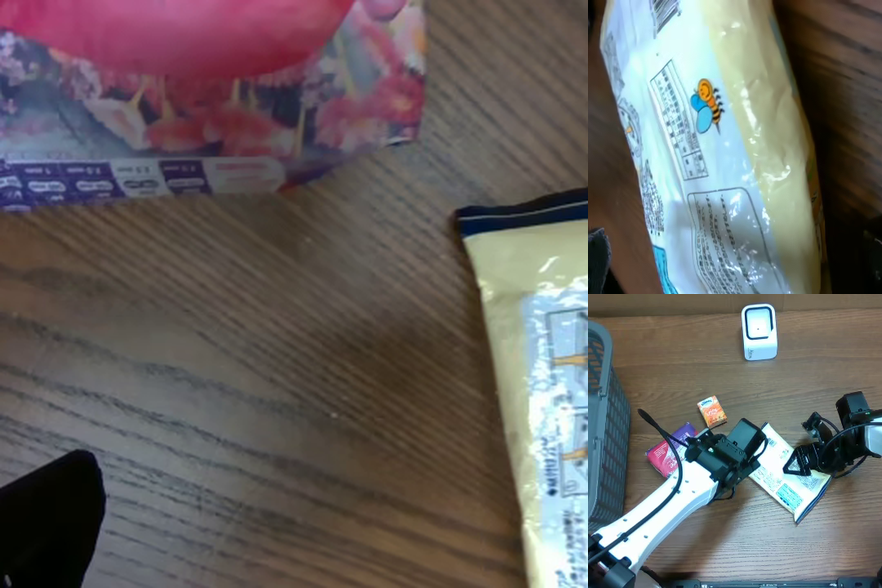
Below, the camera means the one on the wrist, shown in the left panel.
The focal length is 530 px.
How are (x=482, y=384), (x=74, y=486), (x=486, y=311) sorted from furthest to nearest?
(x=482, y=384) > (x=486, y=311) > (x=74, y=486)

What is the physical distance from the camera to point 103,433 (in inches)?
7.27

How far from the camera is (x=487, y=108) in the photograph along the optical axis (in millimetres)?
157

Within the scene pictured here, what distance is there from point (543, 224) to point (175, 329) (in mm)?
119

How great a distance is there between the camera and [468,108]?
0.157 meters

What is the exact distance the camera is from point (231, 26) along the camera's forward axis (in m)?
0.103

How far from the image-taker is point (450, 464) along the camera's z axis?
183mm

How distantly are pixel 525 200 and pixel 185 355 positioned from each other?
120 millimetres

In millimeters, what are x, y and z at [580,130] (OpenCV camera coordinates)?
(91, -52, 157)

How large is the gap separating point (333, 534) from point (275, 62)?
0.519 ft

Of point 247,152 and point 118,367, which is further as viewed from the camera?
point 118,367

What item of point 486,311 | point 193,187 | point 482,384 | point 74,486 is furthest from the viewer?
point 482,384

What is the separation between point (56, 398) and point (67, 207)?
0.061 meters

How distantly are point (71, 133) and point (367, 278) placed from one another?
93mm

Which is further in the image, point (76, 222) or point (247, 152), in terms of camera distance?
point (76, 222)

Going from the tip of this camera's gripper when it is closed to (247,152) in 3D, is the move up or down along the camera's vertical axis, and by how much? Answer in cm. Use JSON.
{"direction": "up", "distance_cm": 6.3}

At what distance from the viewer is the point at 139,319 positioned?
17.5 centimetres

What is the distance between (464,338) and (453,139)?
0.065m

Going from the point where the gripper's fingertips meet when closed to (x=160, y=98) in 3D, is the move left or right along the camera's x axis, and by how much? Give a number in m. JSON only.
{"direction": "left", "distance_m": 0.038}

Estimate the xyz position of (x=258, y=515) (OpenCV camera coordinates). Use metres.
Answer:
(-0.012, 0.078, 0.189)

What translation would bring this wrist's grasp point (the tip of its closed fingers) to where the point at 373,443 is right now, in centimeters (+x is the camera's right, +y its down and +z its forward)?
(1.5, 1.8, 8.8)

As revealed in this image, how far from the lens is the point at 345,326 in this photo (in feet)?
0.569

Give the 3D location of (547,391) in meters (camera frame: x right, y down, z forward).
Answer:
(0.075, 0.029, 0.148)

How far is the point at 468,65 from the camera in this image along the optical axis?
0.154 metres

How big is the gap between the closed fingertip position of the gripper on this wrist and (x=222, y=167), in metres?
0.069

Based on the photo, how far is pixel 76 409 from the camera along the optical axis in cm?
18.3
